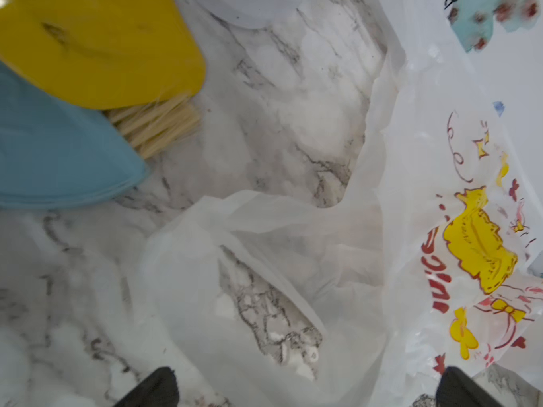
How far must the end effector move forward until its tips are level with the blue brush seen at [0, 140]?
=> around 46 millimetres
Checking alignment with the yellow dustpan seen at [83, 36]: does the arm go left or right?
=> left
image from the wrist: is it up or down to get on the yellow dustpan seen at [83, 36]
=> up
image from the wrist: is it up or down to get on the blue brush seen at [0, 140]
=> up
what's the side-to-side gap from the fingers to the blue brush seen at [0, 140]
=> 119 millimetres to the left
